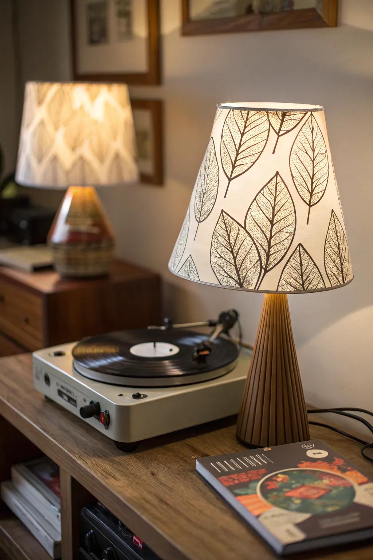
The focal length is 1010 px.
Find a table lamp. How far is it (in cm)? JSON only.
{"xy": [266, 242], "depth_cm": 158.5}
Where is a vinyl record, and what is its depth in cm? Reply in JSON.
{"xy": [152, 358], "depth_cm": 188.2}
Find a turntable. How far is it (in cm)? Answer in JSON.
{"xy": [147, 378], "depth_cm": 180.7}
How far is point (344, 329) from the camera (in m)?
1.920
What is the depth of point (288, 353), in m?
1.718
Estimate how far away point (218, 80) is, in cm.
217.8
